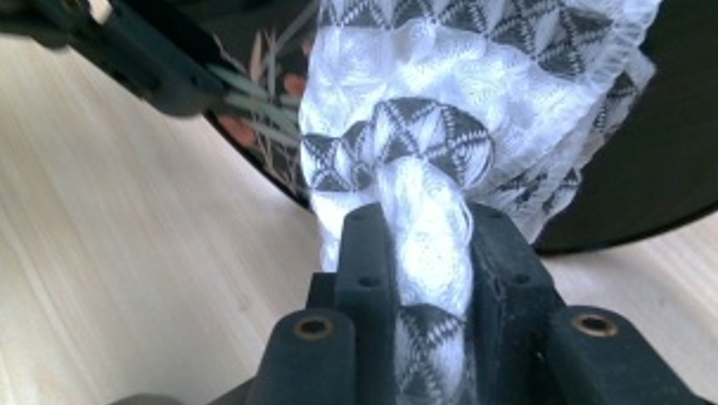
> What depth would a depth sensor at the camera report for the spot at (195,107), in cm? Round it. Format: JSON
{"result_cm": 17}
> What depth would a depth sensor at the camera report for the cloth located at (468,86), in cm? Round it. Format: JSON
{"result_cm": 10}
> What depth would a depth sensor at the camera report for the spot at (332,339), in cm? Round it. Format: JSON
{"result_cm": 7}
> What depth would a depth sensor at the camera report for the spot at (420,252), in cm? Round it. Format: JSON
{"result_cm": 9}
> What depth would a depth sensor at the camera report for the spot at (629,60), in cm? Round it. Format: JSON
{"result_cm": 9}
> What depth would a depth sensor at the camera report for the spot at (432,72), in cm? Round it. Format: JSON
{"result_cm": 10}
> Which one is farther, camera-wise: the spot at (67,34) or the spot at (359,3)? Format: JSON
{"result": "spot at (67,34)"}
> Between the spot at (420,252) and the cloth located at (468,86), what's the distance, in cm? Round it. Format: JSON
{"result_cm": 3}
